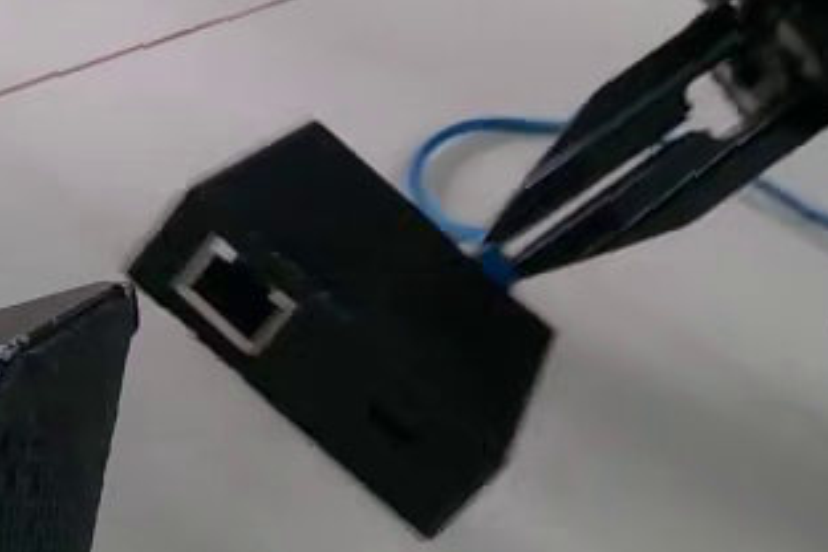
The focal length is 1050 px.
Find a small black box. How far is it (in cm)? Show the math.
Pixel: (301, 269)
Edges: (206, 184), (508, 451)
Size in the image = sqrt((508 - 206)^2 + (451 - 184)^2) = 403 px
Actual size ≈ 6.4 cm
Depth = focal length * actual size / size in the image = 1050 * 6.4 / 403 = 16.7 cm
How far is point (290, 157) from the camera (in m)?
0.18
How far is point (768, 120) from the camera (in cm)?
21.2
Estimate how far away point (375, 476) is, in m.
0.18
